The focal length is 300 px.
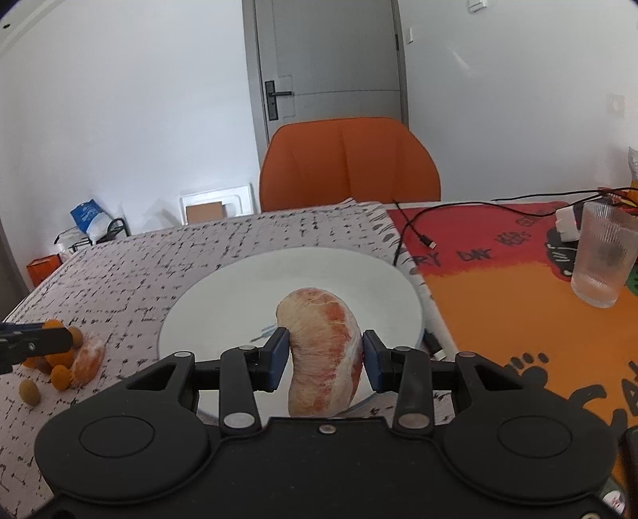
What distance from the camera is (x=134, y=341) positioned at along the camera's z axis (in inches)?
9.79

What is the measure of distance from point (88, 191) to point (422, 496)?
7.641 ft

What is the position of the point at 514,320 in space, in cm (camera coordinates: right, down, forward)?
(17.8, 5.4, 24.0)

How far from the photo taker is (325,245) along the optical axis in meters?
0.395

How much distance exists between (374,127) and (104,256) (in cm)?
73.9

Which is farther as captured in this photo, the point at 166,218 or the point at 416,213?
the point at 166,218

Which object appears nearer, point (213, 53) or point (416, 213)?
point (416, 213)

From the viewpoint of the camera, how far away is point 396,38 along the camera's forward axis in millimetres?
1321

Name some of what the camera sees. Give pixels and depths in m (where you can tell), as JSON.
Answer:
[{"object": "white charger", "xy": [568, 220], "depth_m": 0.341}, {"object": "clear glass", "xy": [604, 256]}, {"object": "white plate", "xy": [247, 296], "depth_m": 0.283}, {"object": "peeled pomelo segment", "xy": [323, 351], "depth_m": 0.124}, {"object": "black cable", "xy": [426, 241]}]

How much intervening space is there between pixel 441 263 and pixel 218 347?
26.4 centimetres

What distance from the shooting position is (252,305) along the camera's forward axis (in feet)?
0.908

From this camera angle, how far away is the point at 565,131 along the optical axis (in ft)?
1.622

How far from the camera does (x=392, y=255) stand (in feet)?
1.130

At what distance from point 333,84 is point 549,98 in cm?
121.8

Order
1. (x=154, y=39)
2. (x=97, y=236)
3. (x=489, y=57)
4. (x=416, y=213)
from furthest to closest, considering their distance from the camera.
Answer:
(x=97, y=236), (x=154, y=39), (x=489, y=57), (x=416, y=213)

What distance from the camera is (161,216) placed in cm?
167.1

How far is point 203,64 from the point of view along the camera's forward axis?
130.2 cm

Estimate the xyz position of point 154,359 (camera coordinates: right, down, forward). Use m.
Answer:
(-0.157, 0.086, 0.227)
